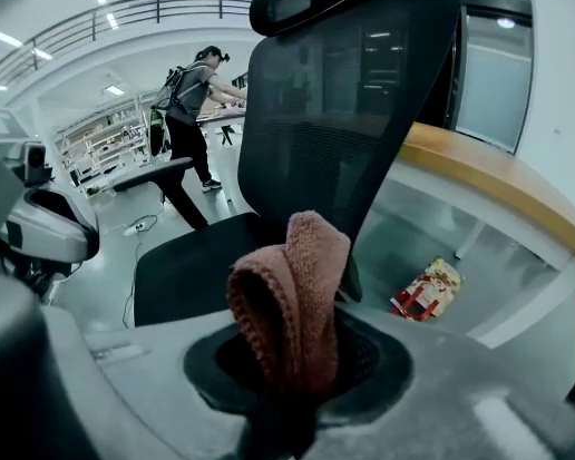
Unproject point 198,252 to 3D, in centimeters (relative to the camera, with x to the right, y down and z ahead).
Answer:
(-27.0, 6.9, 48.9)

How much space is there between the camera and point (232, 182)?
1957 millimetres

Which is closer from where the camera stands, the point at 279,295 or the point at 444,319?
the point at 279,295

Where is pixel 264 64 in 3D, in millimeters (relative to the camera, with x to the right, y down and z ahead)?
(-66, -412, 314)

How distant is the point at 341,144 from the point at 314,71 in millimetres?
146

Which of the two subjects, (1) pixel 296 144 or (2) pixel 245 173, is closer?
(1) pixel 296 144

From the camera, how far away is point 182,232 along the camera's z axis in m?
1.30

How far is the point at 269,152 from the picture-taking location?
0.37m

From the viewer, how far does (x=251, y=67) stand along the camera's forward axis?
365 millimetres

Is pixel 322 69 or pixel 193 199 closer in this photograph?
pixel 322 69

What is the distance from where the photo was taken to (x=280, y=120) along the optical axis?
31.6 centimetres

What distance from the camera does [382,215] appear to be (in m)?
1.25

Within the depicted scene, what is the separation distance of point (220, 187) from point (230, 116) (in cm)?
88.0

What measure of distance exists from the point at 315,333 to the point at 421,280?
0.86 m

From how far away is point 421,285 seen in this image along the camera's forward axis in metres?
0.63

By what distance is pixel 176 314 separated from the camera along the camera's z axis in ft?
1.14

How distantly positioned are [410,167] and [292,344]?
0.899 ft

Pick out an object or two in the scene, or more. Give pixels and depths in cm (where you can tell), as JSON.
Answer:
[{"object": "reddish-pink knitted cloth", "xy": [286, 292], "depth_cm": 7.4}, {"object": "person", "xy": [194, 98]}, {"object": "snack packet", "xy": [428, 287], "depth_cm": 60.9}]
